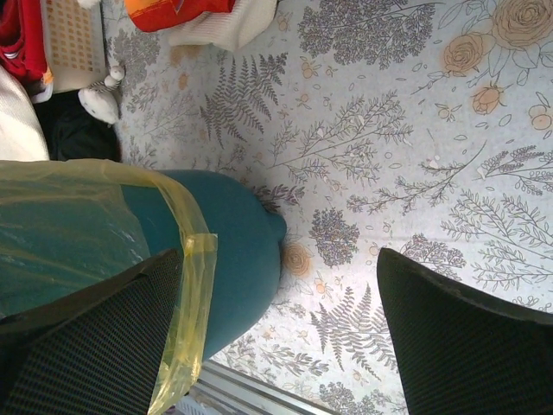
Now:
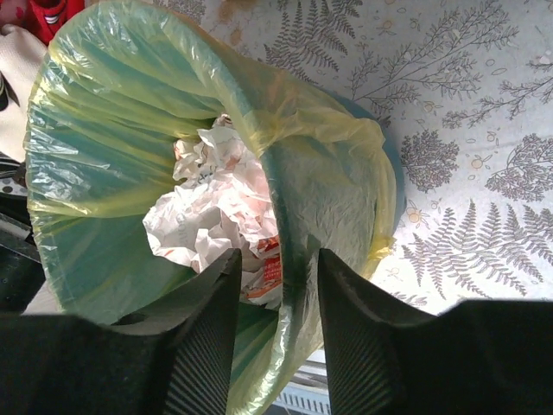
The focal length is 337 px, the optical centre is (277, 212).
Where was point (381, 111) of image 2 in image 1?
[297, 181]
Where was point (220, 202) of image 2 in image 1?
hidden
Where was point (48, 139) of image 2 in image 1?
out of view
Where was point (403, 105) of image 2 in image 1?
[315, 180]
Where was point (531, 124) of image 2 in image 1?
[420, 224]
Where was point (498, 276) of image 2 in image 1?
[387, 361]
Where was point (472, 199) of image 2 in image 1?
[368, 283]
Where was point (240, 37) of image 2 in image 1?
[186, 83]
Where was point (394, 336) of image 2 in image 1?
on the gripper
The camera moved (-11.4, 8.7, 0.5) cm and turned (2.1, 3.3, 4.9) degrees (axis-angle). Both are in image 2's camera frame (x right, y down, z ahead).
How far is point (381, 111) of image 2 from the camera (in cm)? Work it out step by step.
Match in image 1: (297, 181)
Lens distortion: small
Without the rotation = (297, 181) rotated by (-2.1, -3.3, -4.9) degrees = (275, 193)
Parallax in x = 275 - 381 = -106 px
Pixels from centre = 275 - 277 = -2 px
Depth = (focal length · move right - pixels from centre · move ahead) / parallax = (337 · (-11.4) - (-2) · 0.5) / (-106) = (-3841.8 - (-1)) / (-106) = -3840.8 / (-106) = 36.2 cm
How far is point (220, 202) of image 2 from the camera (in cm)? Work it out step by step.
Match in image 1: hidden, so can't triangulate
Depth ≈ 27.3 cm
